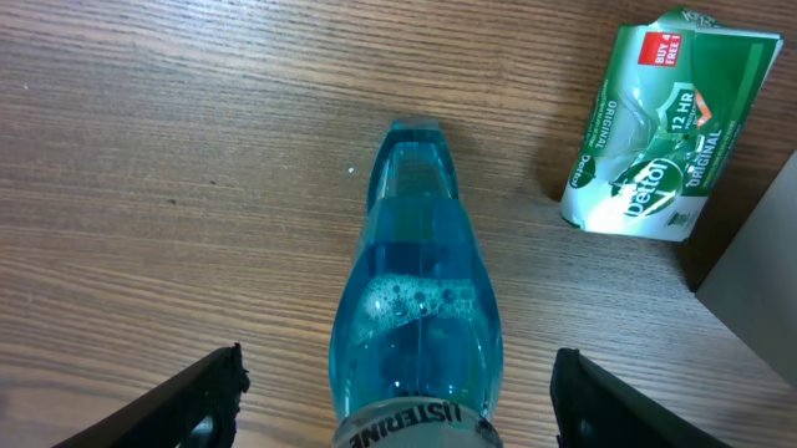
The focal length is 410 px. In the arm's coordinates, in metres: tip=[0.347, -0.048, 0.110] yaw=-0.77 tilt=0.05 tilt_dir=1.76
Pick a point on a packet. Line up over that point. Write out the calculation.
Packet: at (690, 66)
Going straight down, the gripper lands at: (408, 192)
Offset right in the picture ≈ 0.105 m
Offset up in the picture ≈ 0.063 m
Picture right, in the arm's axes = (cos(yaw), sin(yaw)) = (cos(-0.77), sin(-0.77)) = (0.718, -0.696)
Picture up, in the arm's axes = (-sin(yaw), cos(yaw)) = (0.696, 0.718)
Move = offset right * picture right + offset up * picture up = 0.105 * (0.718, -0.696) + 0.063 * (0.696, 0.718) = (0.119, -0.028) m
Target = tip + move = (0.347, -0.048) + (0.119, -0.028) = (0.466, -0.076) m
Distance to move = sqrt(0.119^2 + (-0.028)^2) = 0.122 m
Lined up to begin with (within 0.02 m)? 0.122 >= 0.02, so no
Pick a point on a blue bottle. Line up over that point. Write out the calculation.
Blue bottle: at (416, 347)
Going straight down, the gripper lands at: (408, 192)
Offset right in the picture ≈ 0.005 m
Offset up in the picture ≈ 0.020 m, ignoring height (the point only appears below the landing spot because of the viewpoint)
Picture right, in the arm's axes = (cos(yaw), sin(yaw)) = (cos(-0.77), sin(-0.77)) = (0.718, -0.696)
Picture up, in the arm's axes = (-sin(yaw), cos(yaw)) = (0.696, 0.718)
Move = offset right * picture right + offset up * picture up = 0.005 * (0.718, -0.696) + 0.020 * (0.696, 0.718) = (0.018, 0.011) m
Target = tip + move = (0.347, -0.048) + (0.018, 0.011) = (0.365, -0.037) m
Distance to move = sqrt(0.018^2 + 0.011^2) = 0.021 m
Lined up to begin with (within 0.02 m)? 0.021 >= 0.02, so no
